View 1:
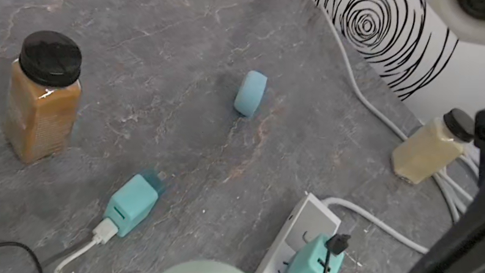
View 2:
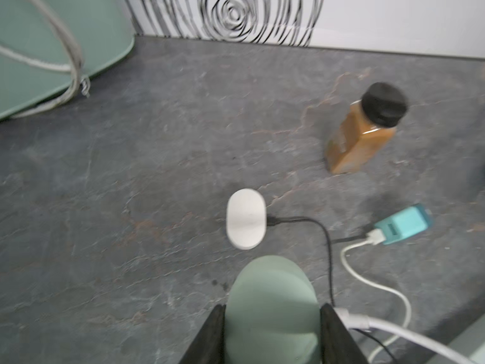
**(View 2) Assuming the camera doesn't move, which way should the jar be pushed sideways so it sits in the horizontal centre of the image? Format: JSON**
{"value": "left"}

